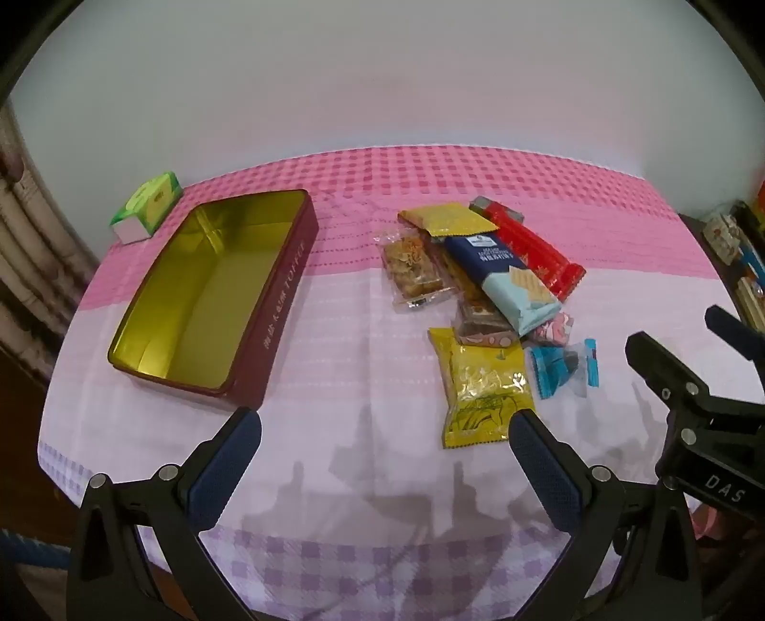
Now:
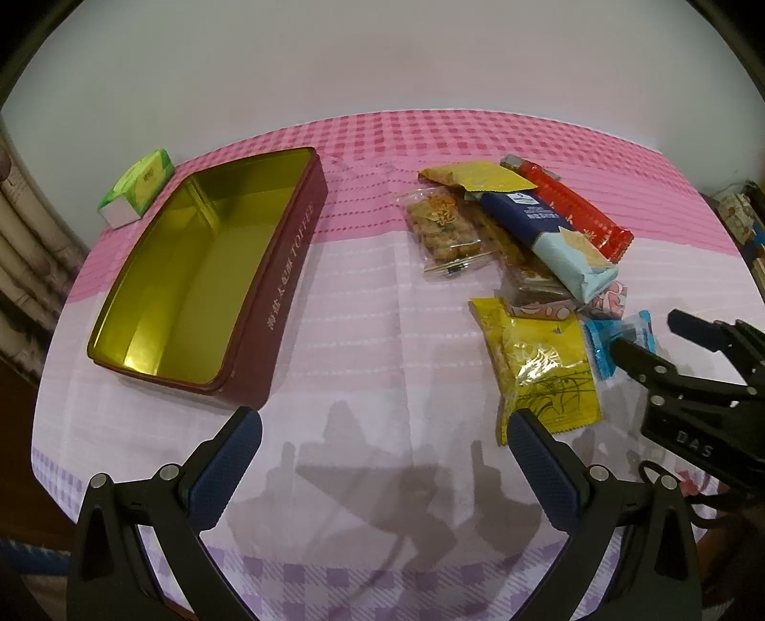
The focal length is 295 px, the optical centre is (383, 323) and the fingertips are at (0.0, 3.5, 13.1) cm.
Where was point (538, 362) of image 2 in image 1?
[479, 382]
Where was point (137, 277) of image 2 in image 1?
[151, 293]
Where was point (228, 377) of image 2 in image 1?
[232, 385]
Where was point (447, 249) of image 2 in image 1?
[413, 285]
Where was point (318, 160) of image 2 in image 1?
[310, 202]
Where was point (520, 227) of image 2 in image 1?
[473, 268]
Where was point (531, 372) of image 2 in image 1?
[472, 390]
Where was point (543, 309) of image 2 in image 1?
[486, 338]
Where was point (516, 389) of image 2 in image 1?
[458, 403]
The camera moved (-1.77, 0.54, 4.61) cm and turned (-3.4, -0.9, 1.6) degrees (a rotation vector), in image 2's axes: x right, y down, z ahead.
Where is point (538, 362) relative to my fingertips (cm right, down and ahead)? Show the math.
In image 1: (479, 382)
Lens distortion: too large to triangulate
Depth ~ 15.4 cm
Right of the camera ~ 9.1 cm
Down from the camera ~ 2.3 cm
From the fingertips = (right, down, depth) - fingertips = (9.1, 2.3, 15.4) - (0.0, 3.5, 13.1) = (9.1, -1.2, 2.3) cm
If I closed now, would that point be between the fingertips? no
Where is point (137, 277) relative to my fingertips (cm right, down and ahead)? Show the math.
In image 1: (151, 293)
Lens distortion: too large to triangulate
Depth ~ 21.4 cm
Right of the camera ~ -24.4 cm
Down from the camera ~ -4.6 cm
From the fingertips = (right, down, depth) - fingertips = (-24.4, -4.6, 21.4) - (0.0, 3.5, 13.1) = (-24.4, -8.1, 8.3) cm
If I closed now, would that point be between the fingertips? no
